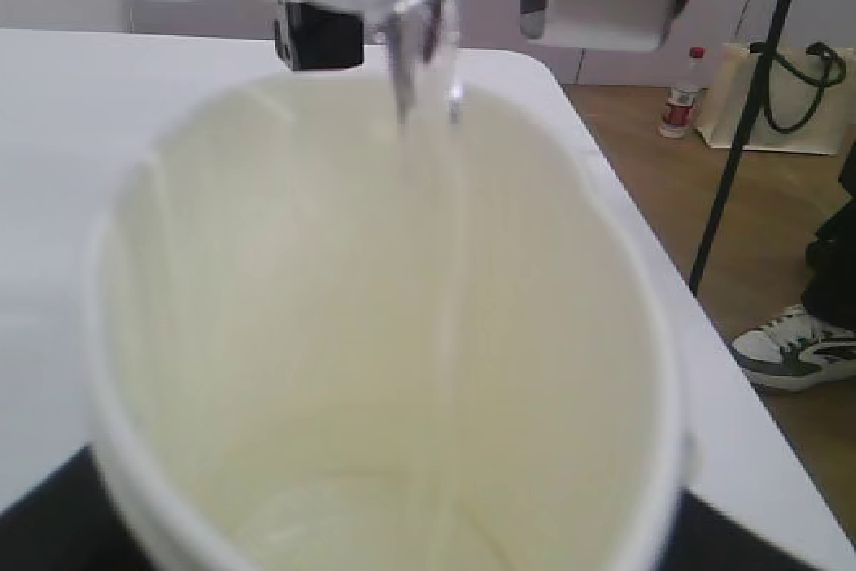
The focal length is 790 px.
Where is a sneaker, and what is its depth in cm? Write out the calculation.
Position in the image: (794, 353)
Endpoints: (785, 311), (806, 387)
Span in pixels = sqrt((806 - 785)^2 + (387 - 311)^2) = 79 px
Actual span ≈ 11.4 cm
Distance from the camera = focal length * actual span / span in pixels = 790 * 11.4 / 79 = 114.0 cm
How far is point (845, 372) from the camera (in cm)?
114.4
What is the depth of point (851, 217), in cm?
118.9
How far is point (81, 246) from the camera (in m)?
0.31
